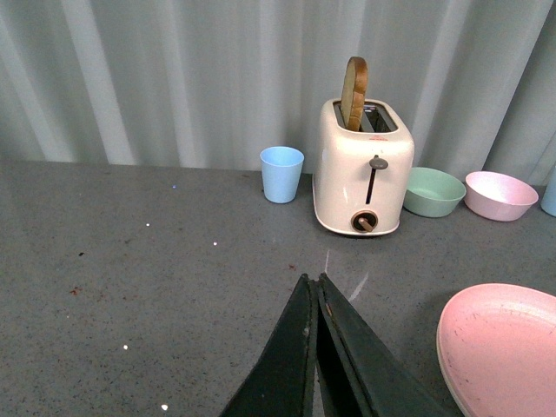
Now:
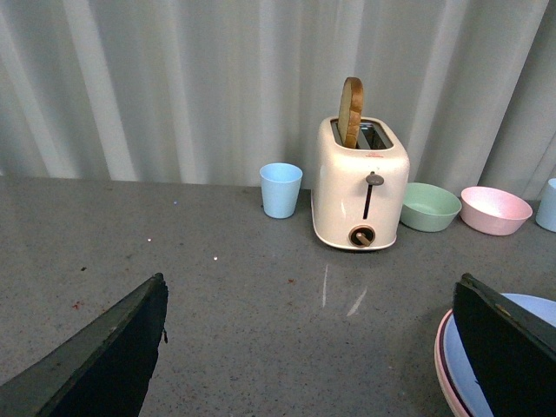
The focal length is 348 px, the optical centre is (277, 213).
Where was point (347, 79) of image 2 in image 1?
[351, 59]
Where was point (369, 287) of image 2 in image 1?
[371, 273]
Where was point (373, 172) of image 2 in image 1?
[376, 156]
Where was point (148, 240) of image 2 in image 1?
[147, 225]
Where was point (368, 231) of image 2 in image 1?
[371, 216]
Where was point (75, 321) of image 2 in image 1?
[73, 307]
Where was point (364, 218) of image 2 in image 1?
[367, 203]
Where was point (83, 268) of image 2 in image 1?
[81, 254]
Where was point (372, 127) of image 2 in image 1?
[375, 109]
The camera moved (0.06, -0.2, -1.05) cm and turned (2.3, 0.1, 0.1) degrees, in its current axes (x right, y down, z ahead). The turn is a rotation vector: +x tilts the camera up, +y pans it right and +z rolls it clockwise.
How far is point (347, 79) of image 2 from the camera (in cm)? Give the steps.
Match in image 1: (351, 59)
Lens distortion: small
With the camera's turn undone = (351, 59) rotated by (-2.3, -0.1, -0.1) degrees = (349, 75)
Parallax in y = 75 - 79 = -4 px, too small to triangulate
Depth by eye ≈ 55.2 cm
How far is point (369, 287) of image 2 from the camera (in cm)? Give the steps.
Match in image 1: (371, 273)
Lens distortion: small
With the camera's turn undone = (371, 273) rotated by (-2.3, -0.1, -0.1) degrees = (371, 287)
Parallax in x = 371 - 369 = 2 px, too small to triangulate
Depth by eye ≈ 49.0 cm
